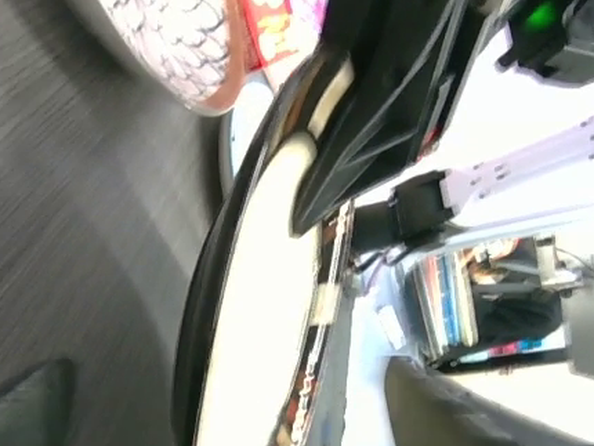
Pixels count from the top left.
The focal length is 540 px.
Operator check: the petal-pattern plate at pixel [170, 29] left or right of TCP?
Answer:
left
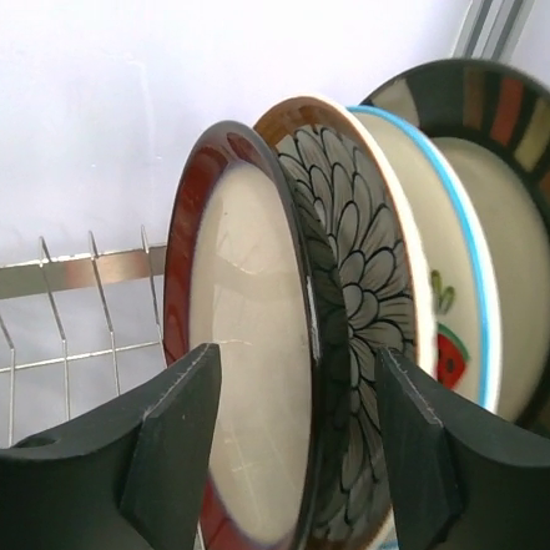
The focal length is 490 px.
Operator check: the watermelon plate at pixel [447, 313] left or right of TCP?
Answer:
right
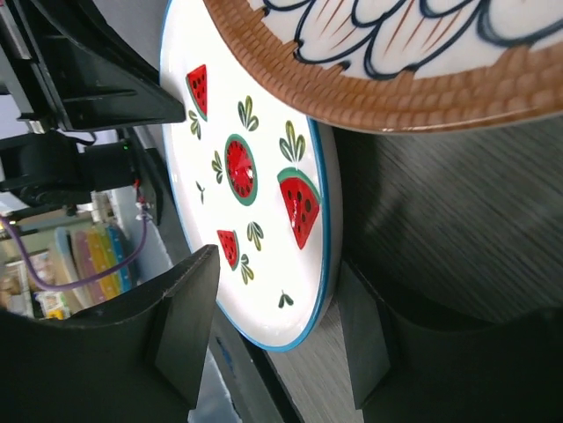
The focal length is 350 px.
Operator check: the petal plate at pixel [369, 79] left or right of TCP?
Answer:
right
